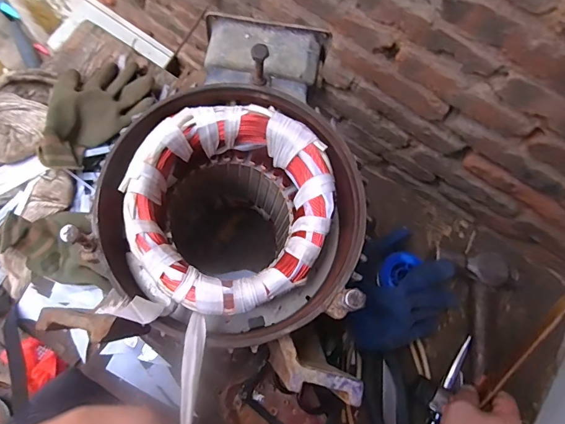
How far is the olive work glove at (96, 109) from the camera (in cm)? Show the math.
Endpoints: (43, 165), (148, 73)
Physical size ~ 21.3 cm
Size in the image = sqrt((148 - 43)**2 + (165 - 73)**2) = 140 px
Focal length ~ 390 px
Distance from the camera = focal length * physical size / size in the image = 390 * 21.3 / 140 = 59.3 cm
